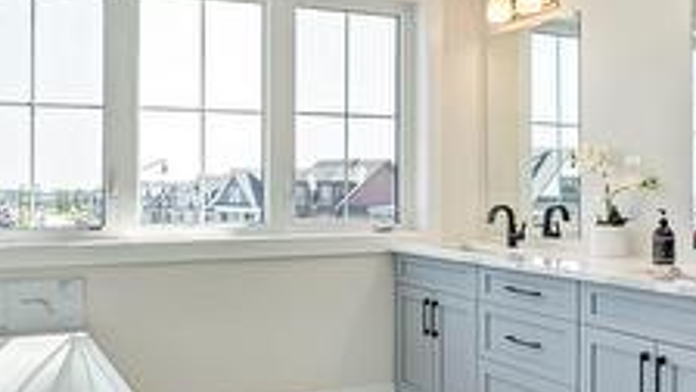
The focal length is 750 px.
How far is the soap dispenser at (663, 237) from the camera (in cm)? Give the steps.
Edges: (663, 209), (663, 265)
Real size: about 21.8 cm
Size in the image = 265 - 209 = 56 px
Depth = focal length * real size / size in the image = 750 * 21.8 / 56 = 292.0 cm
